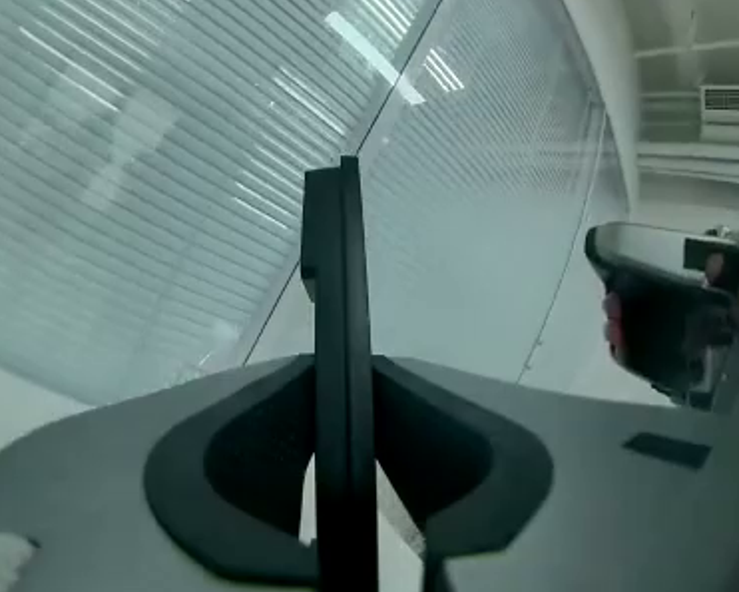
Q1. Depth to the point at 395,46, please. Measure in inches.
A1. 16.9 in

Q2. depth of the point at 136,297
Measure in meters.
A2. 0.355 m

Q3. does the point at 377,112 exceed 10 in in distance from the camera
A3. yep

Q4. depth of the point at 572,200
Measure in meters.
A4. 1.050 m

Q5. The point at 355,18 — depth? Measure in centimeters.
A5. 36.8 cm

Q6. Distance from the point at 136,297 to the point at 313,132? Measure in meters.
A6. 0.364 m

